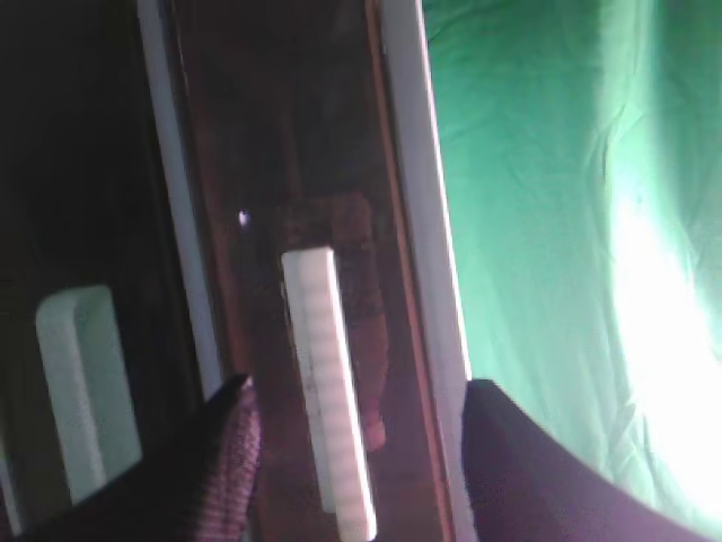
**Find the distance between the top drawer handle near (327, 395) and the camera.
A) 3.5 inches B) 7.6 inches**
B)

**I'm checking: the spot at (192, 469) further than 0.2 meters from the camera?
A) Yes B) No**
B)

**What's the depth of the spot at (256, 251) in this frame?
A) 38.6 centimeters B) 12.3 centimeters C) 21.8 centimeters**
C)

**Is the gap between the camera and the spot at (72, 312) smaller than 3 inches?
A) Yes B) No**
B)

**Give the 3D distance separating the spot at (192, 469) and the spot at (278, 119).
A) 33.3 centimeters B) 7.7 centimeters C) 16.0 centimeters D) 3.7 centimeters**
C)

